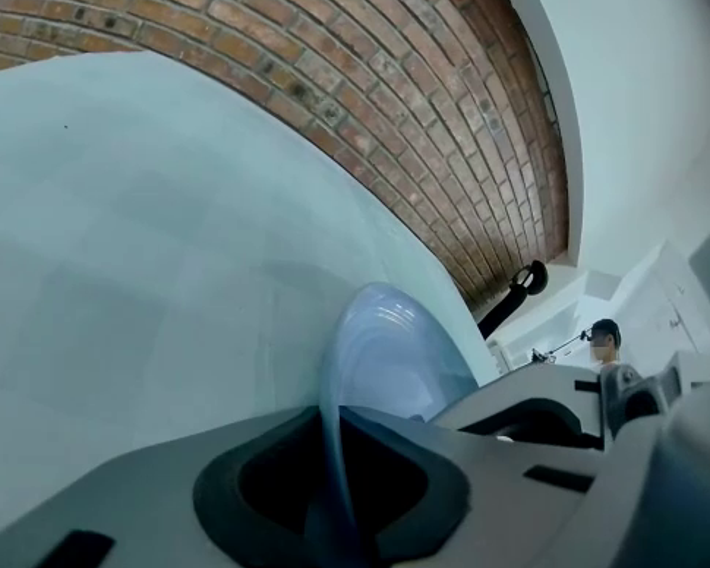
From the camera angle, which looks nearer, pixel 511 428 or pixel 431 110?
pixel 511 428

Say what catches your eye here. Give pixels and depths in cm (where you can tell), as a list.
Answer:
- plate [384, 355]: 16.7 cm
- brick wall [294, 30]

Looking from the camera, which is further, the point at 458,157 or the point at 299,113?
the point at 458,157

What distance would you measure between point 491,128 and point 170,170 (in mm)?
824

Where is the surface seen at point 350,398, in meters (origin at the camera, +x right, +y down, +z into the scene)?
(-0.001, 0.072, 0.129)

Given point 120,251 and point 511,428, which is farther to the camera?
point 511,428

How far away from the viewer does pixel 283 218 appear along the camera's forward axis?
20.5 centimetres

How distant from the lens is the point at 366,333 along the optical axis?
6.34 inches

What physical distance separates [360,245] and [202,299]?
24.4 cm

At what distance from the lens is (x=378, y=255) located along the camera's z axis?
352 mm

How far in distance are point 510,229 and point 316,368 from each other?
1.127 m

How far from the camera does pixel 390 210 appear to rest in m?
0.731

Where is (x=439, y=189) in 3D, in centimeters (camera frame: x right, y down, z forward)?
(29.0, -31.8, 70.9)

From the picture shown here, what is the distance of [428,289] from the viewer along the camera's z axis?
46.9cm

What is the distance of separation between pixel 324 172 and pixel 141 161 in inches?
13.65

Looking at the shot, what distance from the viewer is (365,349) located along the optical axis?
0.154m

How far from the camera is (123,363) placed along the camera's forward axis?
0.183 feet

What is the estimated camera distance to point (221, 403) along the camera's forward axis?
0.080 m
